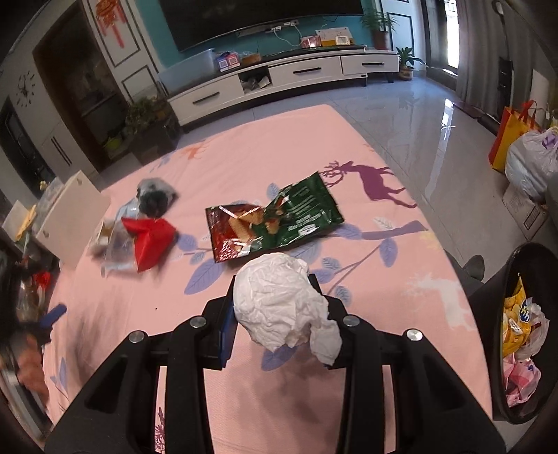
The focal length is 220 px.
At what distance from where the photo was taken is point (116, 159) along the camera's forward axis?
6.836ft

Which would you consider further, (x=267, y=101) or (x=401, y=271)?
(x=267, y=101)

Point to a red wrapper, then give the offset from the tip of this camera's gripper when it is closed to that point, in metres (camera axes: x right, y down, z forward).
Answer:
(152, 239), offset (-0.151, -0.021, 0.099)

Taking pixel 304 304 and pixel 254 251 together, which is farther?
pixel 254 251

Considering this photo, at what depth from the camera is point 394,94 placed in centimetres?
132.7

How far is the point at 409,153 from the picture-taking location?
864 millimetres

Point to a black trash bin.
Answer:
(516, 335)

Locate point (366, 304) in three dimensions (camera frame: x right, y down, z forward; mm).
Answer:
(76, 66, 165)

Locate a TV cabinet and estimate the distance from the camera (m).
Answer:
[279,79], 1.428 m

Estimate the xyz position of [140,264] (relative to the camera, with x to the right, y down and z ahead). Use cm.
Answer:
(-15.7, 4.3, 21.0)

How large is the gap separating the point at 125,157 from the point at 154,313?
2.591 meters

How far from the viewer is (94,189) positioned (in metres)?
0.352

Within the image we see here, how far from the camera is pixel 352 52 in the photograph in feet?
4.195

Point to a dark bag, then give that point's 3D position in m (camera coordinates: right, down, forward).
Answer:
(155, 196), at (-0.184, -0.047, 0.288)

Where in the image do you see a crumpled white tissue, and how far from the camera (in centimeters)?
[279,300], 8.8 centimeters

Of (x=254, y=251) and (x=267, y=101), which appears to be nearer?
(x=254, y=251)

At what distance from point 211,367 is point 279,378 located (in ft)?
0.356

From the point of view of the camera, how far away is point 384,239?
197mm

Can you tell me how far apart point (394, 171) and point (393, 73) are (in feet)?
5.091

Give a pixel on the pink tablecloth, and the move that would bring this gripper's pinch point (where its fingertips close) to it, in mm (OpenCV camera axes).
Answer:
(272,154), offset (-8, -152, 200)

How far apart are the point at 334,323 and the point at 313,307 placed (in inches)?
0.46

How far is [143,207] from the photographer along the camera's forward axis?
11.26 inches

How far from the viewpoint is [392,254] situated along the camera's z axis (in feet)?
0.606
